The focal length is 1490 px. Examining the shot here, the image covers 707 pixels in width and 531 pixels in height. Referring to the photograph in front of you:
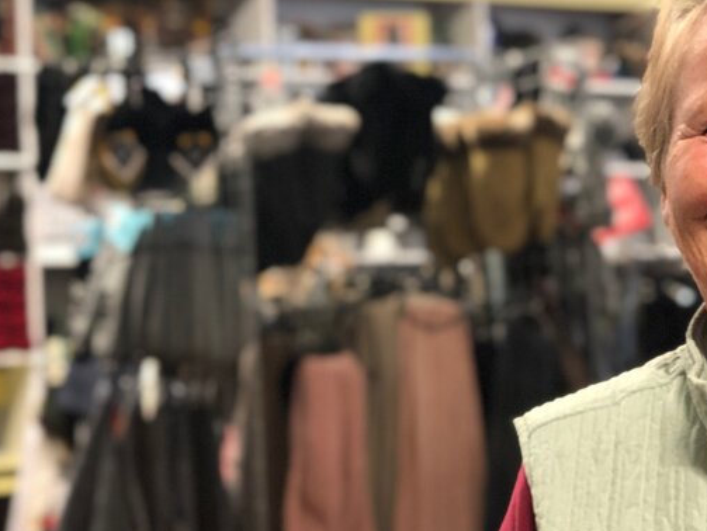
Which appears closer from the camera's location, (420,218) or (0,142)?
(420,218)

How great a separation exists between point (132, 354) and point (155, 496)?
353mm

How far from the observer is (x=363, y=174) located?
12.7ft

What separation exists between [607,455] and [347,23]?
5.87 m

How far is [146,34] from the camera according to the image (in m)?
6.27

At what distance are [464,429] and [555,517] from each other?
247cm

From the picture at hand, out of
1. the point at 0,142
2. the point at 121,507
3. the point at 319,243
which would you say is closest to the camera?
the point at 121,507

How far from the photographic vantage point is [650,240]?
16.4 feet

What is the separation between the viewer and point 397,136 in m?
3.90

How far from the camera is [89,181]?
398 centimetres

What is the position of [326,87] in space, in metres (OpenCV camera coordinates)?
(-0.07, -0.48, 4.02)

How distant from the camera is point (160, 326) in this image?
3.71 metres

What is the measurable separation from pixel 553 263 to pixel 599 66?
2992mm

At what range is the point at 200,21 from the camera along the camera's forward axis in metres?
6.42

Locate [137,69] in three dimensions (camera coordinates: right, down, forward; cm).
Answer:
(-58, -53, 399)

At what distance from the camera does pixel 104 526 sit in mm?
3640

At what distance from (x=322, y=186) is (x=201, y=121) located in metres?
0.41

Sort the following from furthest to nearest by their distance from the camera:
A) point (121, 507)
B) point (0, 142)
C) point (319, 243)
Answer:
point (0, 142) → point (319, 243) → point (121, 507)

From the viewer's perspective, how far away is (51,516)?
409cm

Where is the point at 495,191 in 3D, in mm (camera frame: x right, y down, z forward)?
(356, -185, 3740)

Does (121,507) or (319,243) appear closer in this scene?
(121,507)

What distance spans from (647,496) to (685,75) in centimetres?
34

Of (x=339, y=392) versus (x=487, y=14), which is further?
(x=487, y=14)
